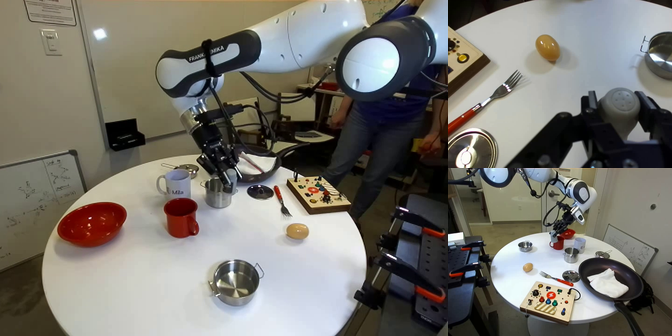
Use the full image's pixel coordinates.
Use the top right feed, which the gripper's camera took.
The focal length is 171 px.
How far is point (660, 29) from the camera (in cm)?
40.8
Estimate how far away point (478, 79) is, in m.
0.347
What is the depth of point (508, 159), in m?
0.285
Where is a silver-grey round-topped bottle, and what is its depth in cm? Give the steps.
Pixel: (620, 113)
Edges: (606, 93), (636, 124)
Apparent size = √((636 - 606)² + (124 - 93)²) = 43 px
Physical size ≈ 3.4 cm
Depth = focal length · physical size / apparent size = 171 · 3.4 / 43 = 13.5 cm
